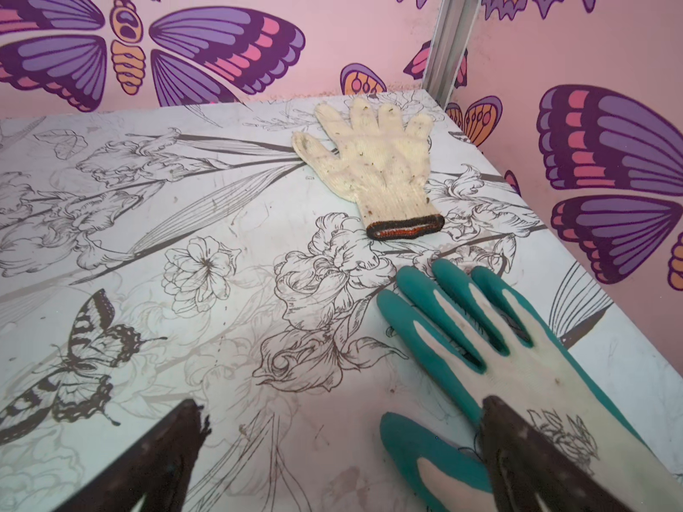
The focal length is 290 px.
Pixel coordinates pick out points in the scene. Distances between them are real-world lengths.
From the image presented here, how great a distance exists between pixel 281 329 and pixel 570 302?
211 millimetres

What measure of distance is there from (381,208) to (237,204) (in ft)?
0.420

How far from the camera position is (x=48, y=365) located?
0.168 m

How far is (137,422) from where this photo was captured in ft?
0.508

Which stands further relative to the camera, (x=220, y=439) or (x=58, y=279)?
(x=58, y=279)

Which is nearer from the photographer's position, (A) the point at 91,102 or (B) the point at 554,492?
(B) the point at 554,492

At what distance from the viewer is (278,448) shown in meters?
0.152

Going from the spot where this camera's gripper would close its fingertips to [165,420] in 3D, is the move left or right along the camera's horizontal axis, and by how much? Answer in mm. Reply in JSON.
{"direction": "left", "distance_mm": 50}

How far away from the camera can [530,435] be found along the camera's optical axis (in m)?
0.076

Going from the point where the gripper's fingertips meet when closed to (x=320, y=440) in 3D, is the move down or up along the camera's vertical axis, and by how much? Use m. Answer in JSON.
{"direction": "down", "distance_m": 0.043}

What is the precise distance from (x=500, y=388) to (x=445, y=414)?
0.033m

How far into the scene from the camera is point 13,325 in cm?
18.1

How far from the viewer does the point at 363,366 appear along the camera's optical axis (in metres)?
0.179

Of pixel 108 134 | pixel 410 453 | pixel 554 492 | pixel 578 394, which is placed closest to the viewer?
pixel 554 492

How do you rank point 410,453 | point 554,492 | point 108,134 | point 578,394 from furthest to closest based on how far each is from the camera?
1. point 108,134
2. point 578,394
3. point 410,453
4. point 554,492

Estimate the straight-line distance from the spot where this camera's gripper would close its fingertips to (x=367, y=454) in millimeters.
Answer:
76

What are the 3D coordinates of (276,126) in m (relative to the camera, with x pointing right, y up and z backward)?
(-0.076, 0.141, -0.335)

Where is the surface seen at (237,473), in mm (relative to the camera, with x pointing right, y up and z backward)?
(-52, -101, -145)

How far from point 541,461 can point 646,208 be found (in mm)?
268

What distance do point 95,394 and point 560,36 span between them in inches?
17.71

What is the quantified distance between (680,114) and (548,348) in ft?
0.619

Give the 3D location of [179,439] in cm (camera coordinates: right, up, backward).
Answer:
(-4.7, -4.9, -8.3)

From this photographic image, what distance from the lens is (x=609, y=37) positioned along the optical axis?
0.234m

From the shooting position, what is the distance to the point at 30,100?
0.331 metres

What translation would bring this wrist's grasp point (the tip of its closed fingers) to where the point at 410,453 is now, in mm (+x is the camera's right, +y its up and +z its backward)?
(33, -38, -42)

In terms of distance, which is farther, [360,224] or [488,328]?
[360,224]

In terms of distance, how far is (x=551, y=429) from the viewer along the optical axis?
14.8cm
